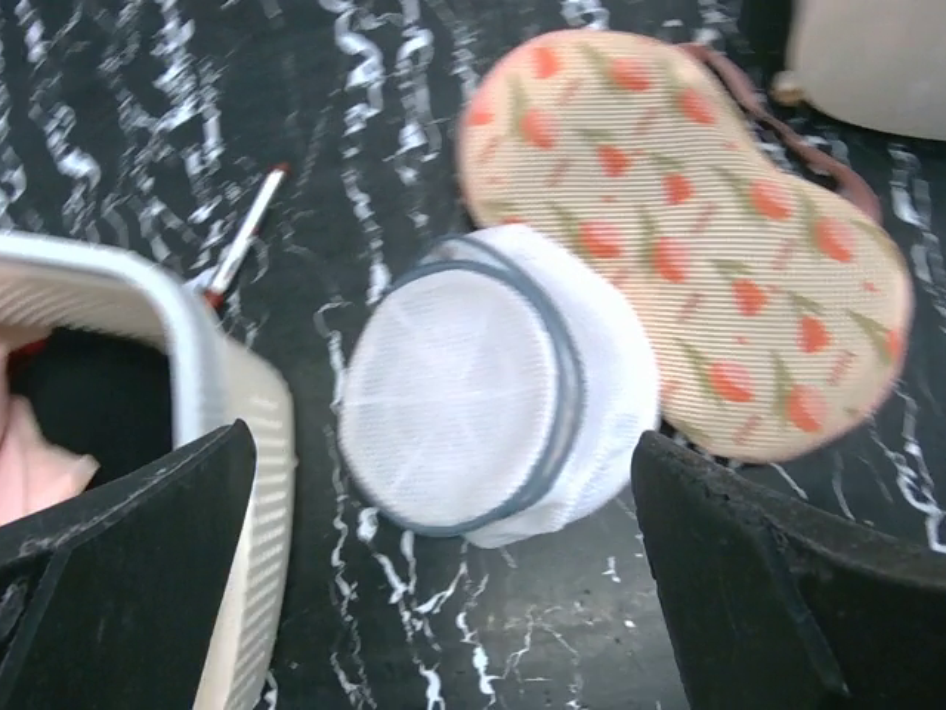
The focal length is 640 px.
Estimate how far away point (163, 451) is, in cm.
35.8
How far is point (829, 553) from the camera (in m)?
0.07
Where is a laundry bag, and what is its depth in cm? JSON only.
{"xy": [497, 413], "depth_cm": 36.0}
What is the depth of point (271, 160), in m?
0.46
